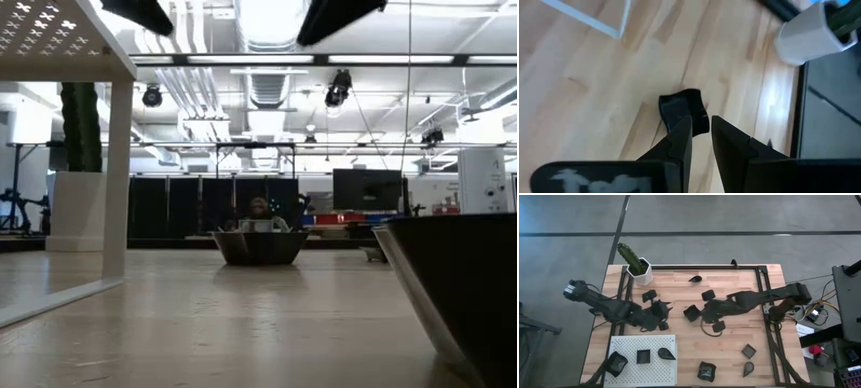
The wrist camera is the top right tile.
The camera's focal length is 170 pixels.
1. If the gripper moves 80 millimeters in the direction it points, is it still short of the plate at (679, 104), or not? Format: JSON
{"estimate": true}
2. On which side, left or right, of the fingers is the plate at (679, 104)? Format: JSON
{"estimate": "left"}
